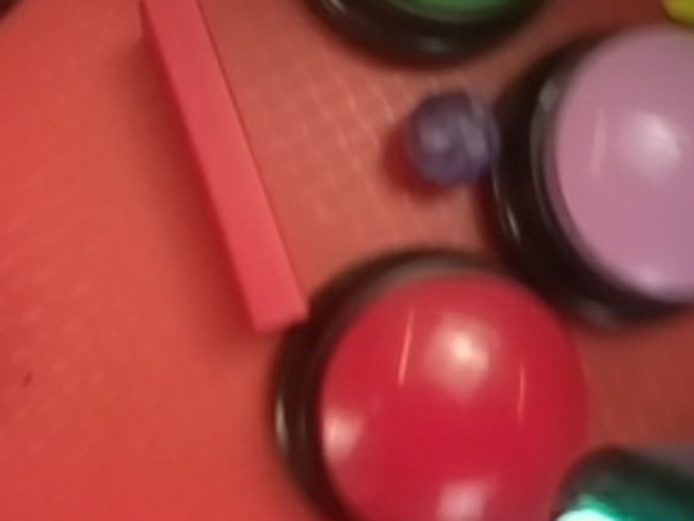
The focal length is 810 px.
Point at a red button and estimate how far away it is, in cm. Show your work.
Position in the image: (450, 399)
Edge pixels: (318, 414), (585, 414)
Size in pixels = 585 - 318 = 267 px
Real size: about 7.0 cm
Depth = focal length * real size / size in pixels = 810 * 7.0 / 267 = 21.2 cm
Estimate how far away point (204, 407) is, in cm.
22.6
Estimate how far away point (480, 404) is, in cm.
20.0
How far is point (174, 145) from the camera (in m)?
0.230
